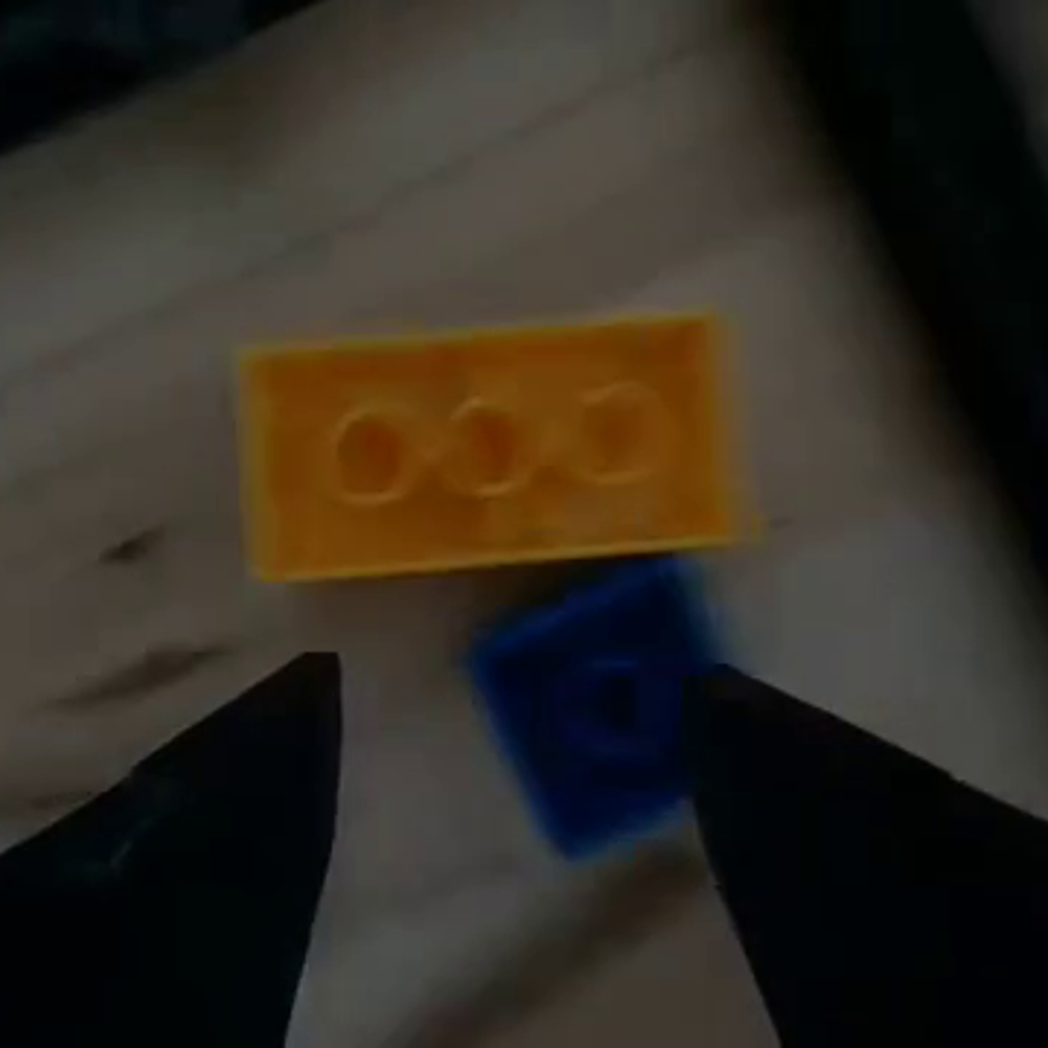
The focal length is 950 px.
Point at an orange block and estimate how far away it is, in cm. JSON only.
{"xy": [519, 446], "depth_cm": 13.0}
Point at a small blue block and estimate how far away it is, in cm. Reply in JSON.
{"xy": [583, 668], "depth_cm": 14.1}
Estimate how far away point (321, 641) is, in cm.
15.1
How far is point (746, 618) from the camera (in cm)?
15.1
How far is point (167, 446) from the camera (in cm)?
15.1
